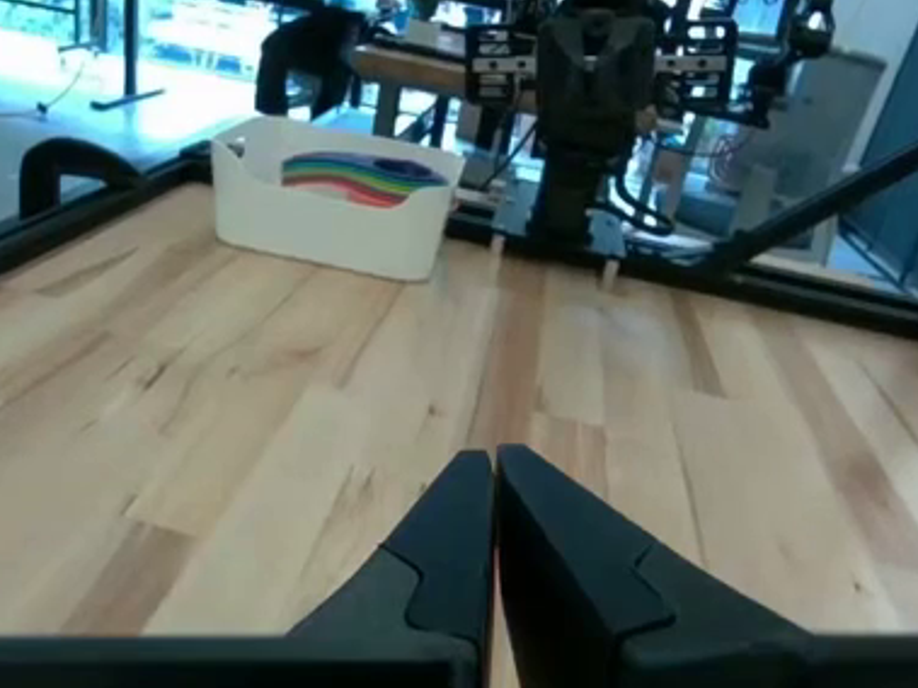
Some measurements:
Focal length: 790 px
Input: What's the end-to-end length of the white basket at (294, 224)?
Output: approx. 19 centimeters
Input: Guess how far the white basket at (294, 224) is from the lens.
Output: approx. 63 centimeters
